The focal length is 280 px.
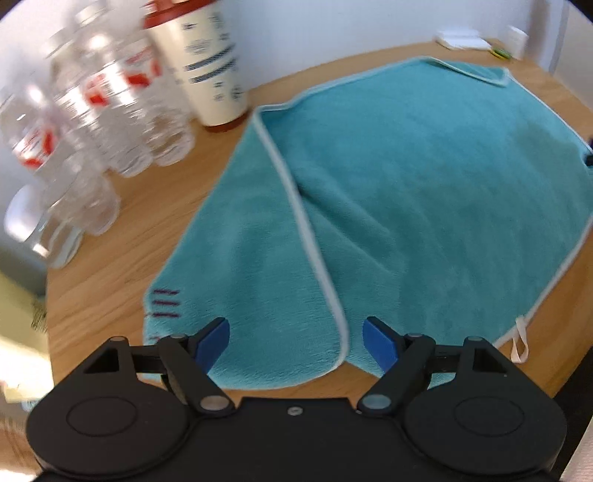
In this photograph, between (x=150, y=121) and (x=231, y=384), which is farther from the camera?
(x=150, y=121)

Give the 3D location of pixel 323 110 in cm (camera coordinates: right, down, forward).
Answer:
(2.9, -16.4, 28.6)

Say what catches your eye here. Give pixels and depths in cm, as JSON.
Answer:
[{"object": "desk", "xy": [111, 267], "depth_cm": 24.9}, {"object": "teal towel", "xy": [426, 193], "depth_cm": 21.9}, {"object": "cup", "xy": [208, 63], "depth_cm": 22.6}]

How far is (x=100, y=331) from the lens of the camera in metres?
0.22

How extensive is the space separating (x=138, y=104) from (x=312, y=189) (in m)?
0.20

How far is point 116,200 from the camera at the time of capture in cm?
28.3

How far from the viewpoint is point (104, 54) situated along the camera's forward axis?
16.7cm

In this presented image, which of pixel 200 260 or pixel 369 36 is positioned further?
pixel 369 36

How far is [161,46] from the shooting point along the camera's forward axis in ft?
0.64

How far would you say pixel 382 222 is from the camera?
0.21 meters

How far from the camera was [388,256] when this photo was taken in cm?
20.2

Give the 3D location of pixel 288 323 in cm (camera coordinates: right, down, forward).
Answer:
(-0.7, 4.9, 19.4)

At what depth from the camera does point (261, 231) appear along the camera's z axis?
23.0 cm

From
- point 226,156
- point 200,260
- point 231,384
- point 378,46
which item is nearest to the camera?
point 231,384

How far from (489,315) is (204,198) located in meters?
0.27

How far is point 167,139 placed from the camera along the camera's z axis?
27.9 cm

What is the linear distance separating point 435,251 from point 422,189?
0.06 m

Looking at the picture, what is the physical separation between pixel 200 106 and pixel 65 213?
198mm
